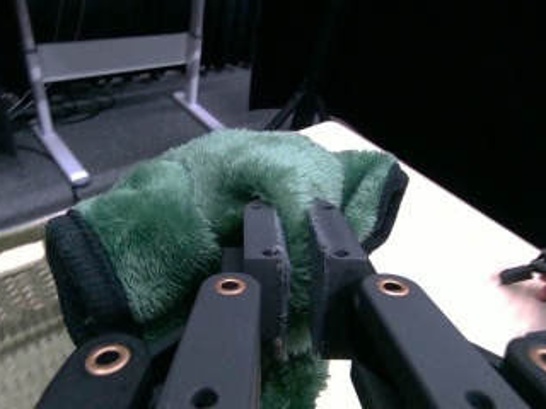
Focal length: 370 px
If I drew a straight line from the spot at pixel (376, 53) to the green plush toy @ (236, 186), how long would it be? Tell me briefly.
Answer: My estimate is 1.54 meters.
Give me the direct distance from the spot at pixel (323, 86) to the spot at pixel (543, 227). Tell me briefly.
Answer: Around 1.04 meters.
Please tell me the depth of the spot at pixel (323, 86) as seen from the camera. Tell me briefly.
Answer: Its depth is about 1.75 meters.
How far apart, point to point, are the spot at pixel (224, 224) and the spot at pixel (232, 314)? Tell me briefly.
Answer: The distance is about 0.05 meters.
